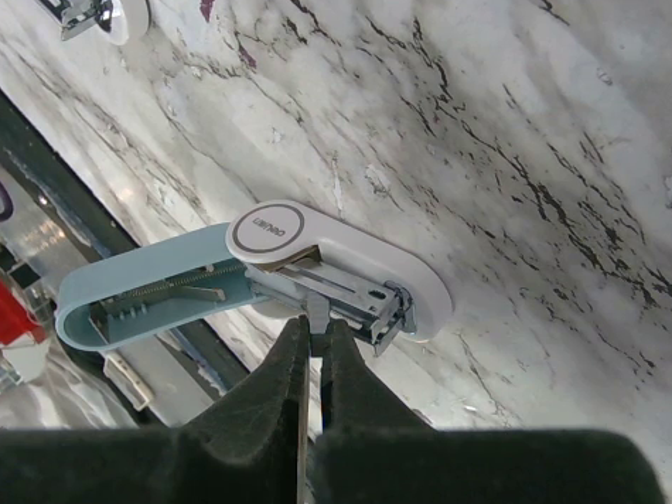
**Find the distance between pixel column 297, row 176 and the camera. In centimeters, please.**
Somewhere near 15.9 cm.

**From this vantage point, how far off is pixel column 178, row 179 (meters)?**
The camera is 0.220 m from pixel column 178, row 179.

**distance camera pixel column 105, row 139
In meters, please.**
Estimated at 0.251 m.

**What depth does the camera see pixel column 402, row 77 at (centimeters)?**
Estimated at 11.0 cm.

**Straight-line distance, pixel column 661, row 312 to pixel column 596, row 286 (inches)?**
roughly 0.5 in

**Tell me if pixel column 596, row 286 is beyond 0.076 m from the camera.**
Yes

